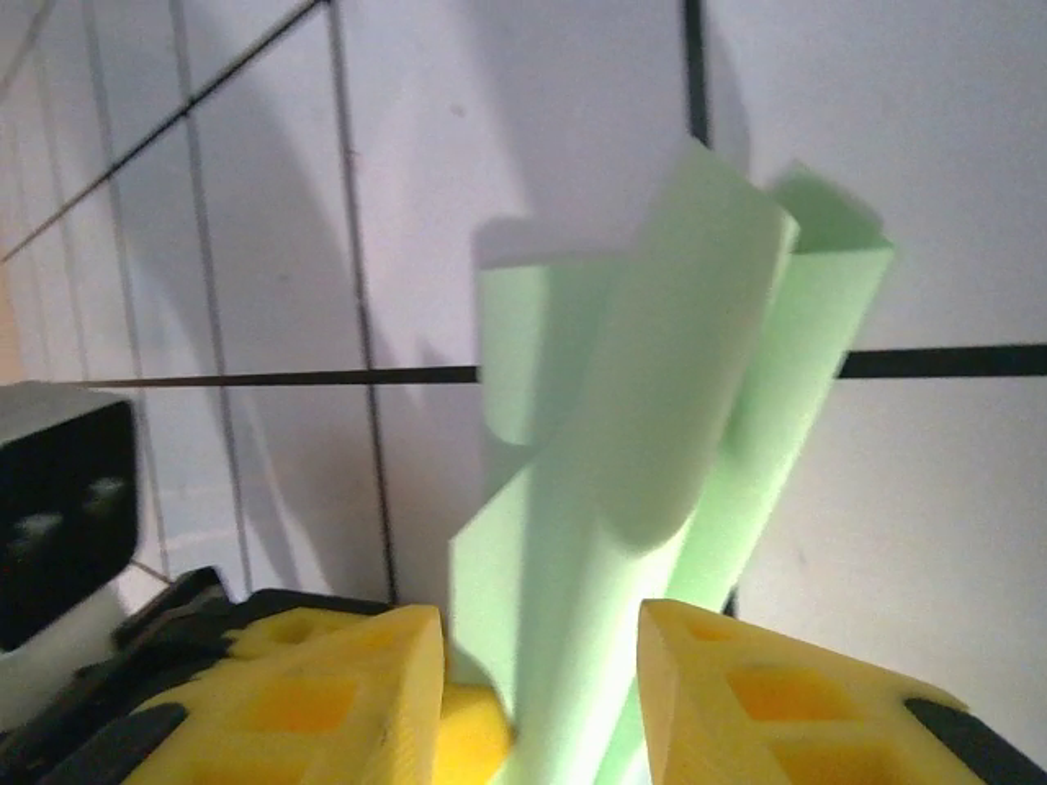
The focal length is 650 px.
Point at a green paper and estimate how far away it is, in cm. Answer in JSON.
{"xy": [841, 257], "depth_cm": 9.0}
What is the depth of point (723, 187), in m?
0.10
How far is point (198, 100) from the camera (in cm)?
22.7
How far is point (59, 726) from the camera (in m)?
0.13
